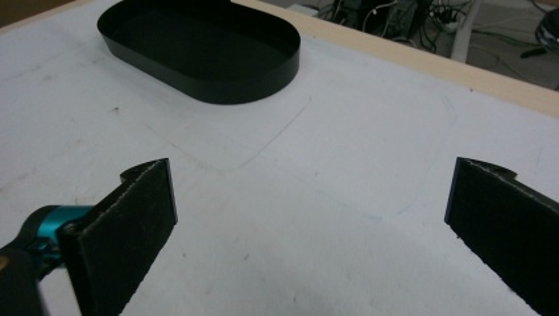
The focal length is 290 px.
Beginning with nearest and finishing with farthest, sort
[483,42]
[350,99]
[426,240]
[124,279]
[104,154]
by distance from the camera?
1. [124,279]
2. [426,240]
3. [104,154]
4. [350,99]
5. [483,42]

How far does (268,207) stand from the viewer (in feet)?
0.73

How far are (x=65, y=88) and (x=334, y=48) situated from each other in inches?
12.94

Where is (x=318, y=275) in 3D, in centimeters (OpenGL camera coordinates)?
(2.6, -7.8, -18.8)

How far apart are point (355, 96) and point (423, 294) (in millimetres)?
195

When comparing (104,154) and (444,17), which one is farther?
(444,17)

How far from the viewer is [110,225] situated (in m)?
0.06

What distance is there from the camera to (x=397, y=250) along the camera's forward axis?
197mm

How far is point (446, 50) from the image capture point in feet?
4.84

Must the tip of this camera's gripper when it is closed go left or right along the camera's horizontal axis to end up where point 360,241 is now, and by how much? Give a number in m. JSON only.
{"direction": "right", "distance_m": 0.049}

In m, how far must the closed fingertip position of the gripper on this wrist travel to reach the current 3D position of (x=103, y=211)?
0.07

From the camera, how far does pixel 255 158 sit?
9.99 inches

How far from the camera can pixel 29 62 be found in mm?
375

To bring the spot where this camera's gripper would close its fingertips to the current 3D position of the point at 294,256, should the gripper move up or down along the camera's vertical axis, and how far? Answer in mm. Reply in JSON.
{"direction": "down", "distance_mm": 61}

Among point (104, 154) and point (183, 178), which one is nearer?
point (183, 178)

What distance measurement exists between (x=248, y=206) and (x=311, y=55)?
0.22m

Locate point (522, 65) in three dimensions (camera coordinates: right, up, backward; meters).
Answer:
(1.178, 0.448, -1.376)

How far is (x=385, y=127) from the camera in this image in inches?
10.72

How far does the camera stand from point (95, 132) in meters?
0.28

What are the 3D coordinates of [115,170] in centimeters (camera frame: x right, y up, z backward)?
(-14.5, -1.1, -25.2)

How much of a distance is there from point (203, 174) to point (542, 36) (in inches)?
38.90

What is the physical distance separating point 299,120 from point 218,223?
5.02 inches

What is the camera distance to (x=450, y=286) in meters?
0.18

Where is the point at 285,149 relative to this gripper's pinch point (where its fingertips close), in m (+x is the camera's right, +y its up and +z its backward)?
(-0.003, 0.014, -0.147)

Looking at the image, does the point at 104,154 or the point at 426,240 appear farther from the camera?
the point at 104,154

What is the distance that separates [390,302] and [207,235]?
130 mm

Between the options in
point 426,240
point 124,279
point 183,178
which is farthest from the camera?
point 183,178
